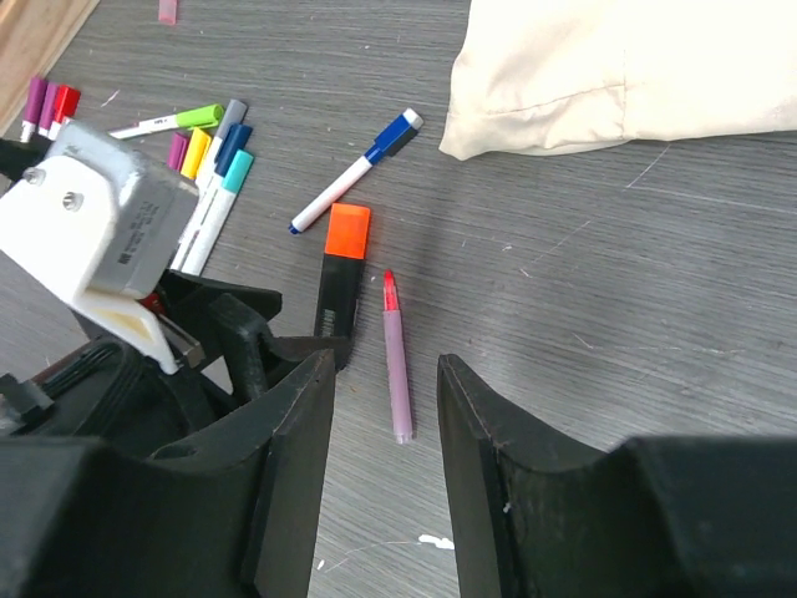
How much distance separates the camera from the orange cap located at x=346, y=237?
31 centimeters.

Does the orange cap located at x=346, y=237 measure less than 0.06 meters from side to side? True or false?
True.

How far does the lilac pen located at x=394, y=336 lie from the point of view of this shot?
30 centimeters.

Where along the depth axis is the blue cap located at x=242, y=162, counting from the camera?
35 centimeters.

